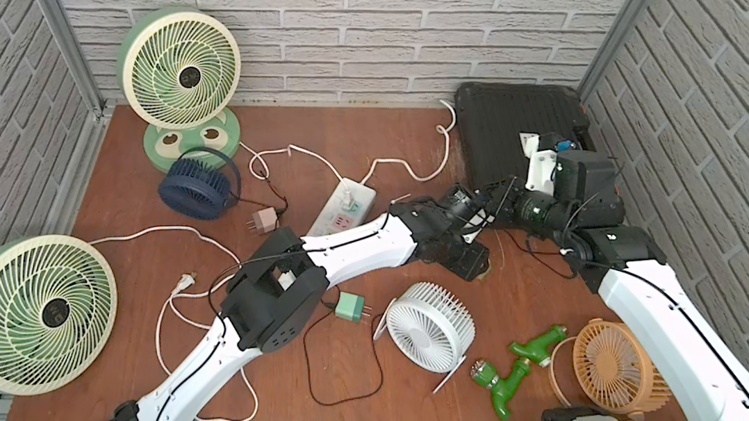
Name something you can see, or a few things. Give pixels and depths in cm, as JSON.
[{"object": "green fan at back", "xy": [180, 66], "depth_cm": 93.0}, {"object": "white desk fan", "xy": [429, 327], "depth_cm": 76.7}, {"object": "navy blue desk fan", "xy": [194, 187], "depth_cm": 92.9}]
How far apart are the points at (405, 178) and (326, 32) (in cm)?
36.4
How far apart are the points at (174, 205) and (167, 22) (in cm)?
35.5
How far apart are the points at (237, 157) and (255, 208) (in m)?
0.14
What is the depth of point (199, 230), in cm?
99.5
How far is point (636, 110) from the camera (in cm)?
104.7
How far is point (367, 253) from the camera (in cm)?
65.6
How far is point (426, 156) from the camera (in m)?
1.14
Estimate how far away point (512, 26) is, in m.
1.10
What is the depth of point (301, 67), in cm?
118.0
